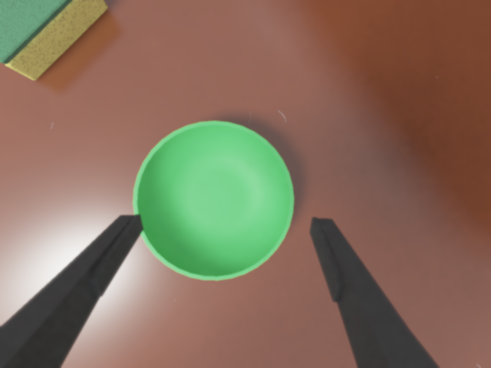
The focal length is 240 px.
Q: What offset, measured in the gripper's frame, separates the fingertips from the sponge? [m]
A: left: 0.159 m, up: 0.088 m, forward: 0.138 m
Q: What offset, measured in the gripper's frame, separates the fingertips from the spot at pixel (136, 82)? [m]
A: left: 0.100 m, up: 0.047 m, forward: 0.160 m
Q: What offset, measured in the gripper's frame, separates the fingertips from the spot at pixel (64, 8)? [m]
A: left: 0.141 m, up: 0.104 m, forward: 0.146 m
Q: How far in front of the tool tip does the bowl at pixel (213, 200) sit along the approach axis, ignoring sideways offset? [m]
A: 0.113 m
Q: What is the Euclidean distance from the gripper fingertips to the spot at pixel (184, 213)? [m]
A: 0.135 m
